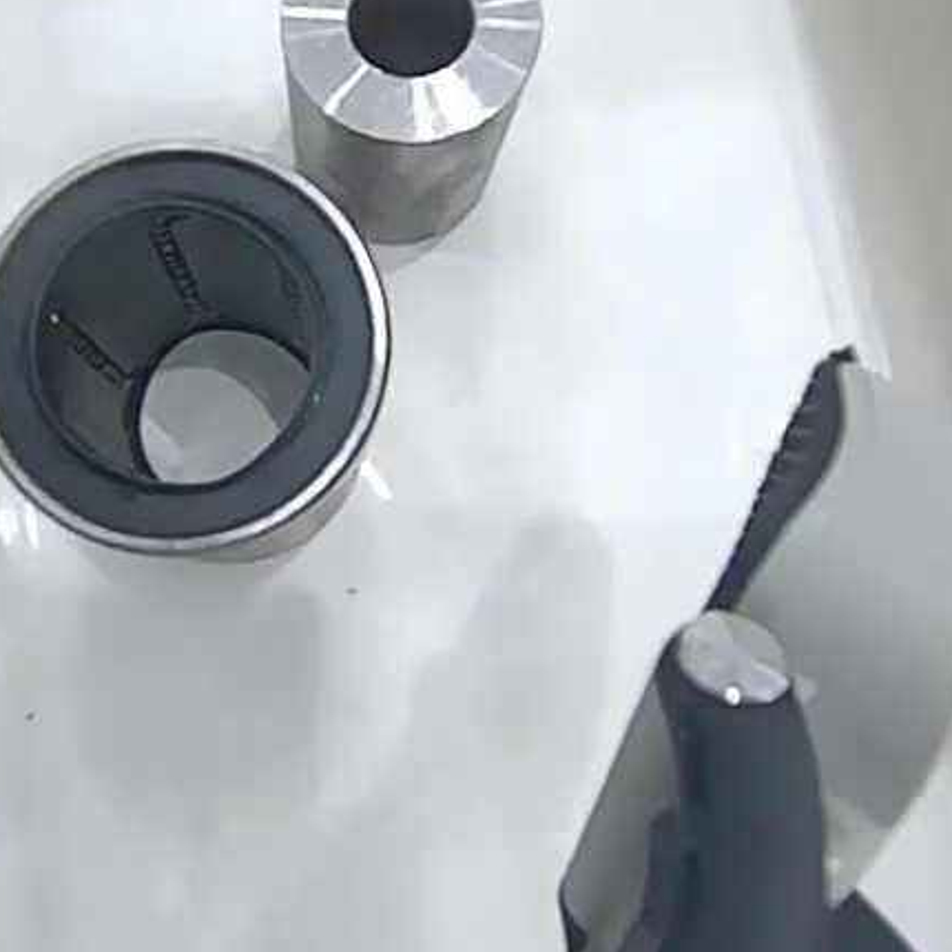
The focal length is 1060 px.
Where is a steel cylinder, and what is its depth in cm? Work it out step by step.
Location: (410, 98)
Opposite edges: (277, 18), (515, 115)
Size in the image = √((515 − 277)² + (115 − 18)²) = 257 px
Real size ≈ 3.7 cm
Depth = focal length × real size ÷ size in the image = 1060 × 3.7 ÷ 257 = 15.3 cm
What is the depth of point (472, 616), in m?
0.19
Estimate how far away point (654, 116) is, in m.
0.20
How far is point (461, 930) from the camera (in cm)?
17.9
